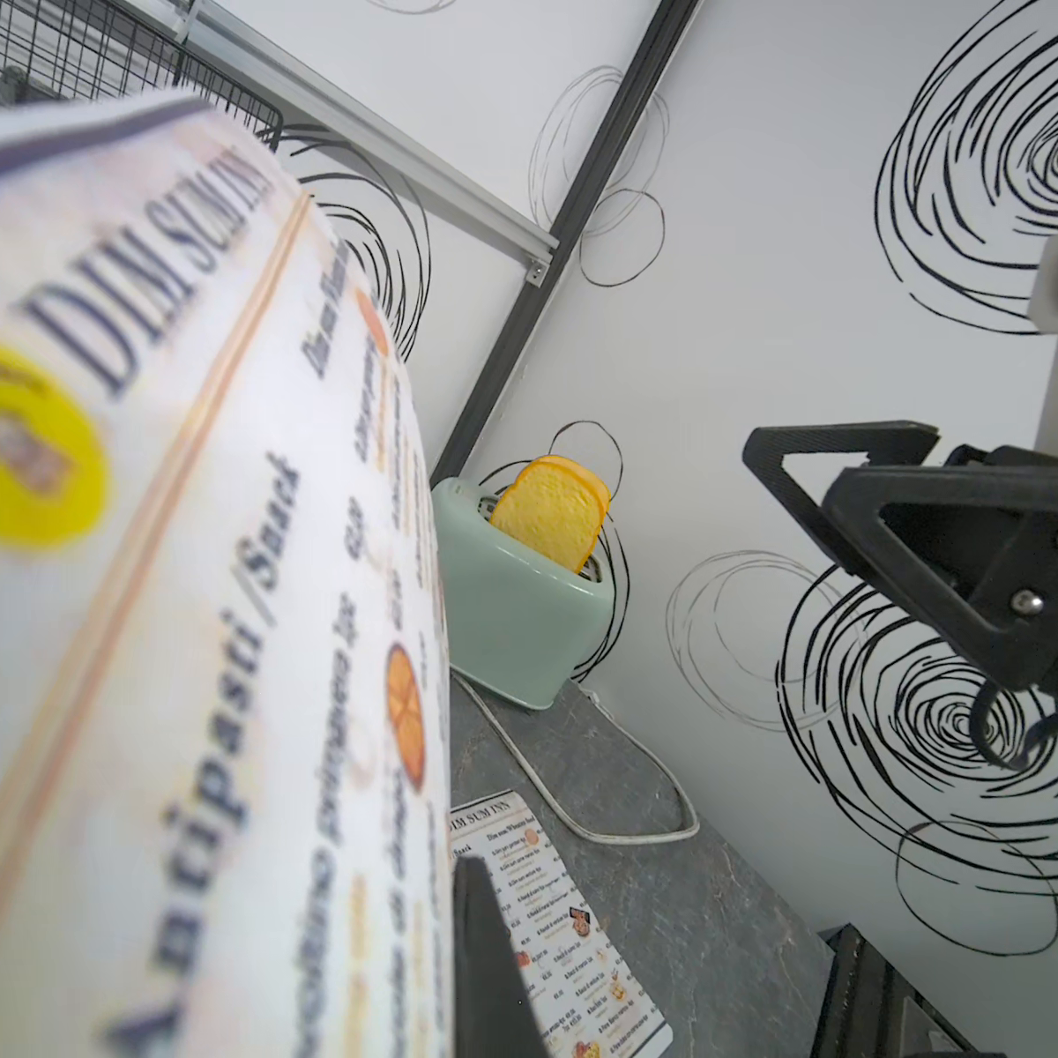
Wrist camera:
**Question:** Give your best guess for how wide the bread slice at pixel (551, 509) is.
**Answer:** 10.0cm

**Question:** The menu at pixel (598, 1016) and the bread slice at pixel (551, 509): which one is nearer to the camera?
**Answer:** the menu

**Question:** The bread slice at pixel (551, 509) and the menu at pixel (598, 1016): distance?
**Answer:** 39.6cm

